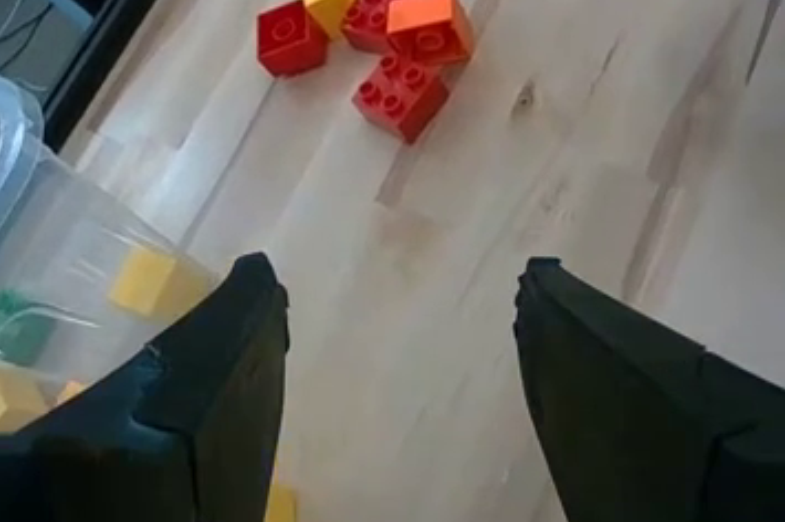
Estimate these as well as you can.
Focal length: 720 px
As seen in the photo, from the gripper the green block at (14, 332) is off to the left.
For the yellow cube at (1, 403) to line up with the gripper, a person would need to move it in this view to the right.
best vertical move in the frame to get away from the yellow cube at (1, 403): up
